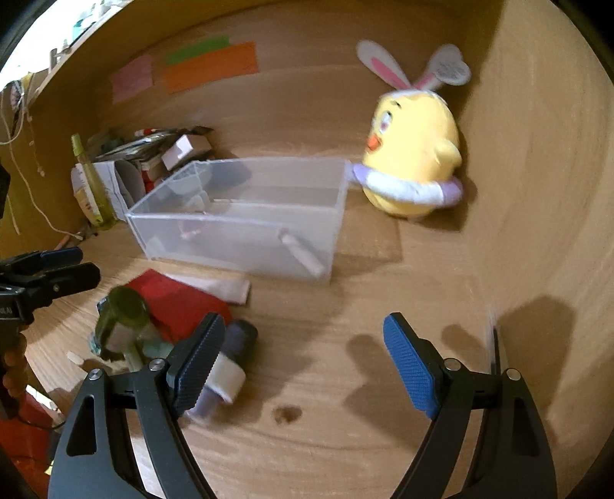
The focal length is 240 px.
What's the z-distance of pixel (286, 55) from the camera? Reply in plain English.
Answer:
The camera is separated from pixel (286, 55) by 29 cm.
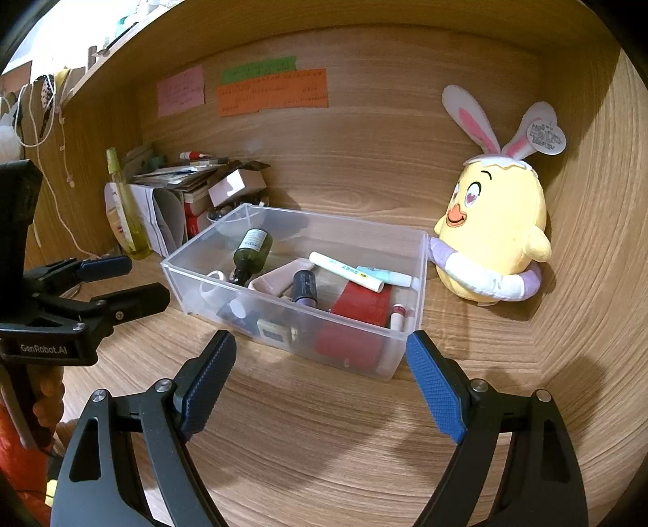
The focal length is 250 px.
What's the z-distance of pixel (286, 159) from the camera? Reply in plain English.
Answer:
The camera is separated from pixel (286, 159) by 39 cm.
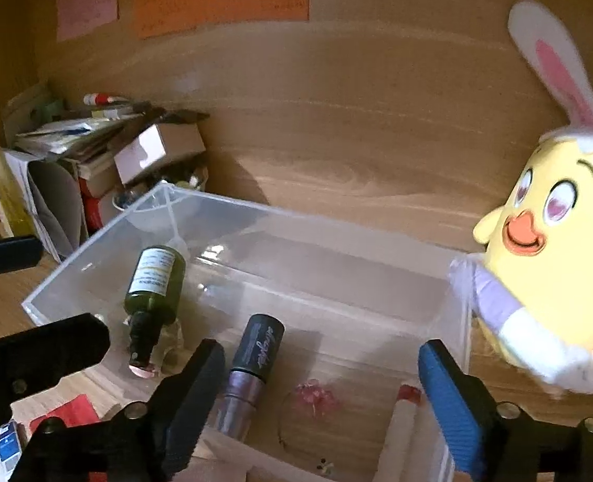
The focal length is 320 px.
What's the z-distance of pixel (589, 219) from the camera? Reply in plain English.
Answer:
The camera is separated from pixel (589, 219) by 12 cm.
